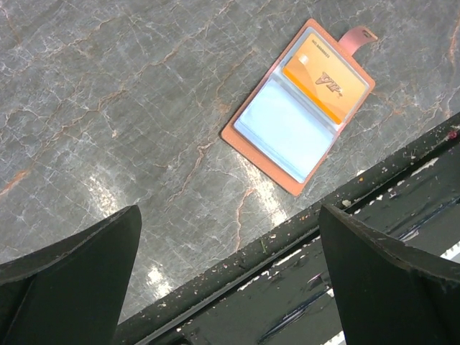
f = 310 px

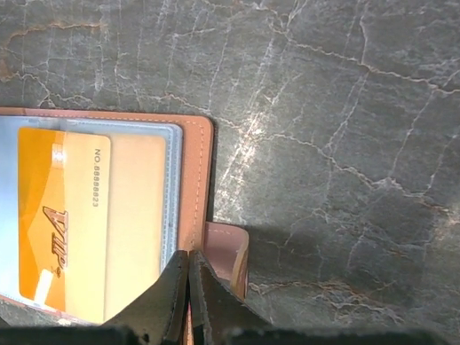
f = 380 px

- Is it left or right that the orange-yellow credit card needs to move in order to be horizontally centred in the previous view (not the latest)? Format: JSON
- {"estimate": "left"}
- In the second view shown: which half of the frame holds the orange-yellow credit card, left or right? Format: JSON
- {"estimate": "left"}
